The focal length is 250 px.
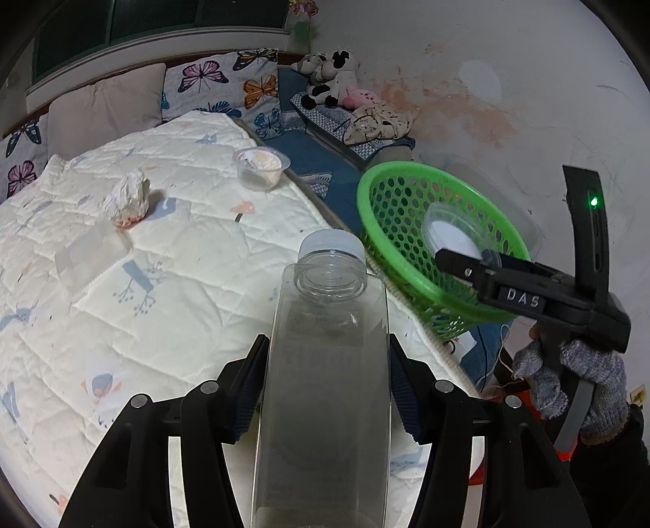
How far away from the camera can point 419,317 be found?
21.6 cm

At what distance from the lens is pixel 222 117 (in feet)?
1.36

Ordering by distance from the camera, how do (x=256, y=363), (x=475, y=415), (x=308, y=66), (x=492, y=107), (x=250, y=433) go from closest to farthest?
(x=475, y=415), (x=256, y=363), (x=250, y=433), (x=492, y=107), (x=308, y=66)

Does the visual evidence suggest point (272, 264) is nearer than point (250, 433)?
No

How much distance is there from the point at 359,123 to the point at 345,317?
1.01m

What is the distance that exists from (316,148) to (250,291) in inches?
42.62

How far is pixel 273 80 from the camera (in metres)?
0.92

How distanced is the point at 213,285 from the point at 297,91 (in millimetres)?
1345

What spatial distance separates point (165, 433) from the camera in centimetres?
6.0

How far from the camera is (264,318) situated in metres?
0.18

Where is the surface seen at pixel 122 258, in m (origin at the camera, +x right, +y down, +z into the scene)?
(-0.192, -0.017, 0.181)

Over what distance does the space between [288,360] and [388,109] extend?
119.4 cm

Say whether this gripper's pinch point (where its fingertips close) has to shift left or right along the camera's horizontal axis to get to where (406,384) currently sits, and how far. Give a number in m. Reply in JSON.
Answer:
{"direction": "right", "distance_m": 0.031}

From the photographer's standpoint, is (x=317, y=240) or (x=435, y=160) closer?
(x=317, y=240)

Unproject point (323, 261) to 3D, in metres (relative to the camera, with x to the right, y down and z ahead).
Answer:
(0.000, -0.008, 0.126)

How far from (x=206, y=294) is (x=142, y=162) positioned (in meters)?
0.28

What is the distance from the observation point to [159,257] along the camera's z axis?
193mm

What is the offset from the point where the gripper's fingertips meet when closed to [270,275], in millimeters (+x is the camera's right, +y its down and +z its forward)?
(-44, -36, 75)

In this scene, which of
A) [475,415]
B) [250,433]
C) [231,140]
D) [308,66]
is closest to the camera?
[475,415]

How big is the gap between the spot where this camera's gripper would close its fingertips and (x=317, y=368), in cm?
3.6

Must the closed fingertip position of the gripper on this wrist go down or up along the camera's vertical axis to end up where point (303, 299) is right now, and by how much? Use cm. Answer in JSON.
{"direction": "up", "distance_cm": 2.4}

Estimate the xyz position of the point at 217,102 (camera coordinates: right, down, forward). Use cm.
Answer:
(-45.4, -74.1, 80.1)

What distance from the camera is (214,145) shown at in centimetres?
33.4

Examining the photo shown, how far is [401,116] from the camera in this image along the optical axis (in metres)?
0.91

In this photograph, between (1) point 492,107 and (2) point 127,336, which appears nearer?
(2) point 127,336

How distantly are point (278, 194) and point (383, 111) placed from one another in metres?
0.94

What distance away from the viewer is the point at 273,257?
0.22m
